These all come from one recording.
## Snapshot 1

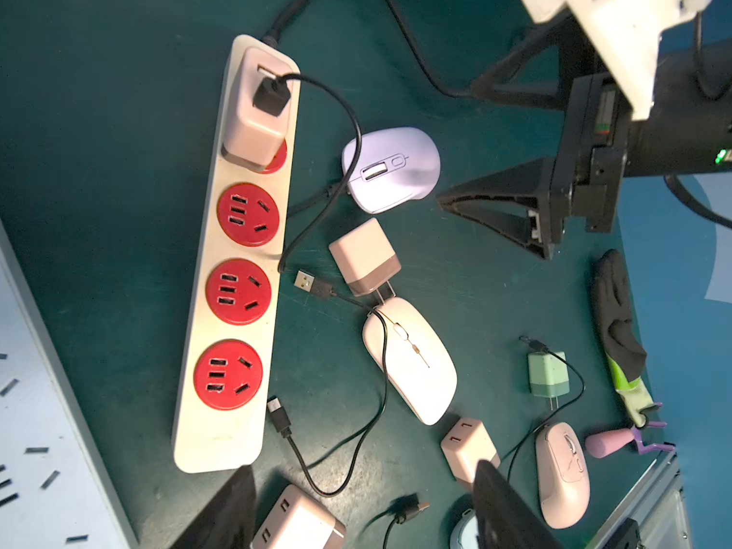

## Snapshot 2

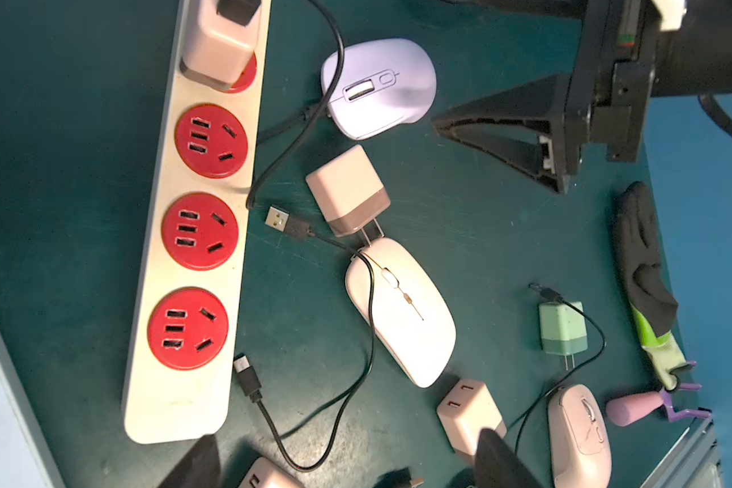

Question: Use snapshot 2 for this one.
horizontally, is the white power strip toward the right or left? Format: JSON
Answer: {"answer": "left"}

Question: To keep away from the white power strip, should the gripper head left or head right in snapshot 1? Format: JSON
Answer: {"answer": "right"}

